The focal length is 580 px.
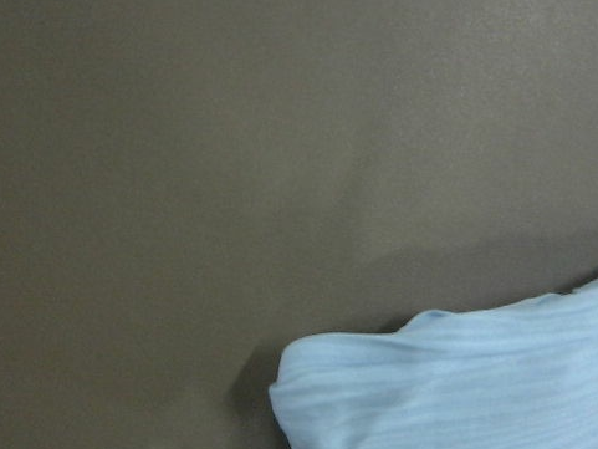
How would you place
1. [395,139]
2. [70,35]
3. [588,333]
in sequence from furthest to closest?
[588,333] → [395,139] → [70,35]

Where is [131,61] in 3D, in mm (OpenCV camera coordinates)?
(-43, -42, 147)

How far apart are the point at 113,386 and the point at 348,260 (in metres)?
0.071

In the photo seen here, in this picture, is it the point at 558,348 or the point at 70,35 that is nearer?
the point at 70,35

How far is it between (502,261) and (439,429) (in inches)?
2.15

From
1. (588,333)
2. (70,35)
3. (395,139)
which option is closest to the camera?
(70,35)

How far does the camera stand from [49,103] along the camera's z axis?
14.2cm

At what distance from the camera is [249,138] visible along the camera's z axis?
6.07 inches

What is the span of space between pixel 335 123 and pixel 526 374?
3.91 inches

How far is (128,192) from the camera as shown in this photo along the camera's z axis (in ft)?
0.486

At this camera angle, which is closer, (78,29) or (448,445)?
(78,29)

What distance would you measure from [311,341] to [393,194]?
0.048 metres

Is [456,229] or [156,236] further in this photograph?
[456,229]

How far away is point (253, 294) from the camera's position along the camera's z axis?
0.516 feet

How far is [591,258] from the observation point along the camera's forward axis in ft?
0.635

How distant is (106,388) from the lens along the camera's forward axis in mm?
150

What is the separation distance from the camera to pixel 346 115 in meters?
0.162

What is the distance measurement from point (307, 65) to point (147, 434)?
10.8 cm

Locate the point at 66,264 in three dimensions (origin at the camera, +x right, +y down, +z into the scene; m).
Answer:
(-0.058, 0.010, 0.145)

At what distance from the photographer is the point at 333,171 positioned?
6.37 inches

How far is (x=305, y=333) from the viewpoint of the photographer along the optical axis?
0.533 ft

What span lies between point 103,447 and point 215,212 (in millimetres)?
67

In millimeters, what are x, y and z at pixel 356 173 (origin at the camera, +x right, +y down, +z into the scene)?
(16, -15, 164)
